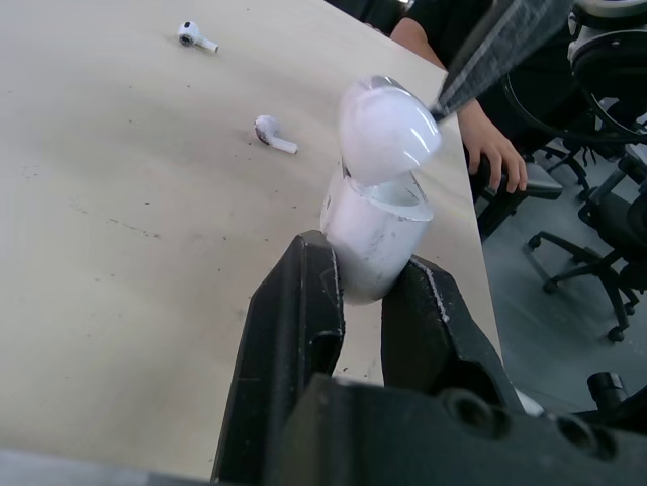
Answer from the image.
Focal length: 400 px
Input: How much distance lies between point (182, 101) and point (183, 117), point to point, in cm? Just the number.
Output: 1.7
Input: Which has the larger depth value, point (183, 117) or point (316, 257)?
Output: point (183, 117)
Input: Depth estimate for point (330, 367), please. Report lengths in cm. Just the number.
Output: 6.6
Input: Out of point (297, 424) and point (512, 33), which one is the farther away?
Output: point (512, 33)
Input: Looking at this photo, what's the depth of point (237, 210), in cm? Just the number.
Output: 20.4
